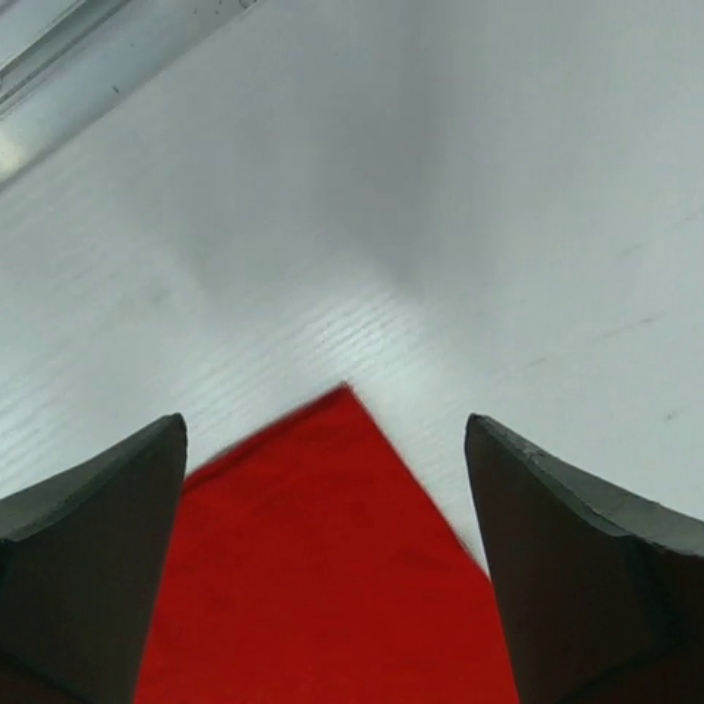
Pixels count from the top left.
### lateral offset of the red cloth located at column 321, row 585 from the gripper fingers?
Left 2 mm.

